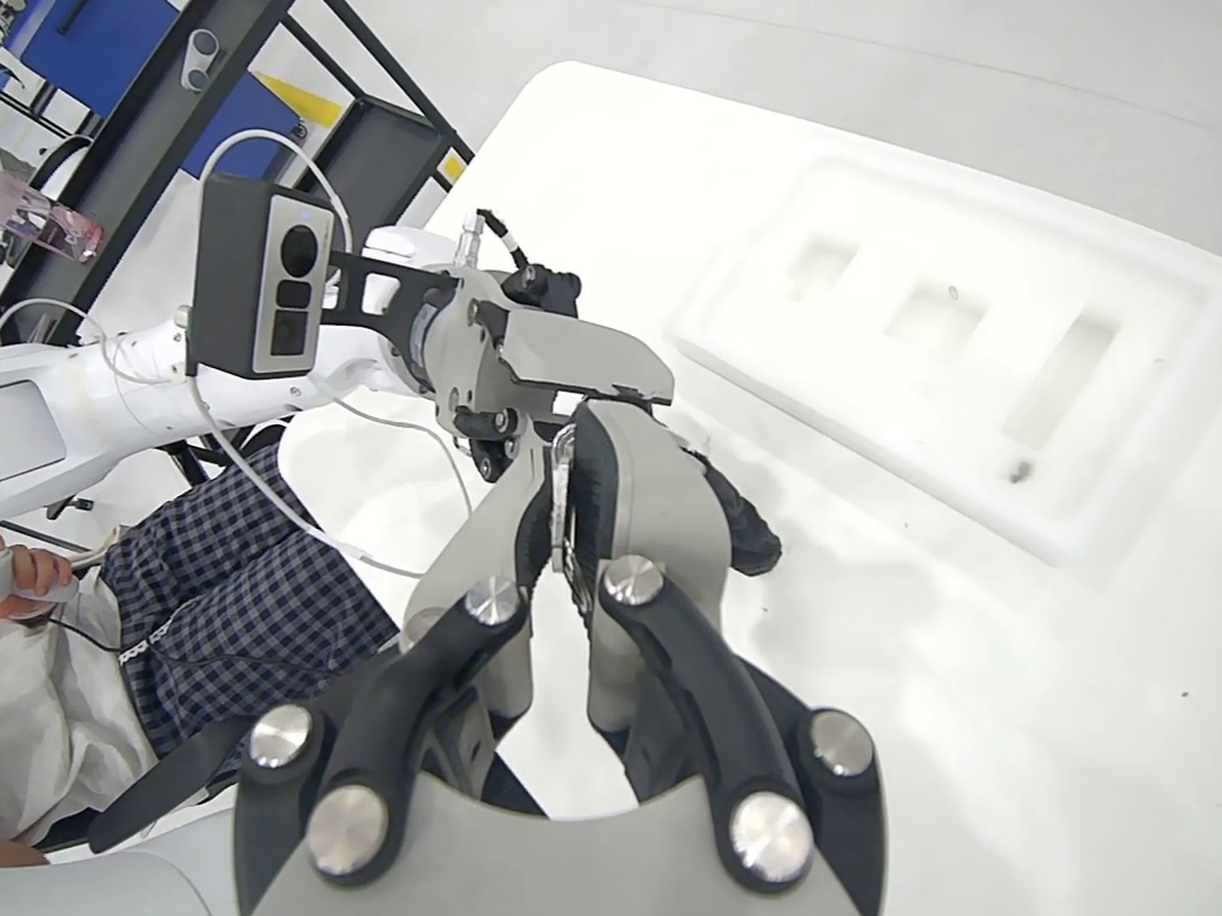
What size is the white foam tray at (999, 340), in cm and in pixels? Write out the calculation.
Physical size ≈ 30.2 cm
Opposite edges: (776, 206), (1161, 426)
Size in the image = sqrt((1161 - 776)^2 + (426 - 206)^2) = 443 px
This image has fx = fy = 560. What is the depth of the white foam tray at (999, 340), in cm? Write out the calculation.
Distance = focal length * physical size / size in the image = 560 * 30.2 / 443 = 38.2 cm
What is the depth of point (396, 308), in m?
0.28
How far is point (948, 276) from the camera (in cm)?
38.8
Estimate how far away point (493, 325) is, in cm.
21.6
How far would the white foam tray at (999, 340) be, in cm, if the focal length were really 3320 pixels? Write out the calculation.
Distance = focal length * physical size / size in the image = 3320 * 30.2 / 443 = 226.3 cm
